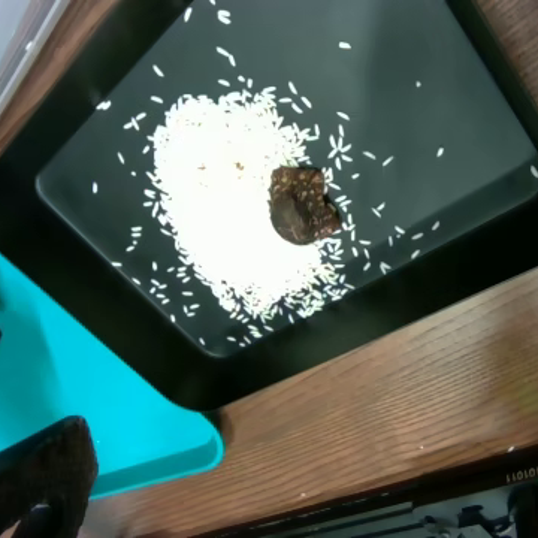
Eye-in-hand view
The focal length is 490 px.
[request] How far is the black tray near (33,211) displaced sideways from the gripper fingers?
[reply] 178 mm left, approximately.
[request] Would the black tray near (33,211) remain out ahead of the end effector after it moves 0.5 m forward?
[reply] Nope
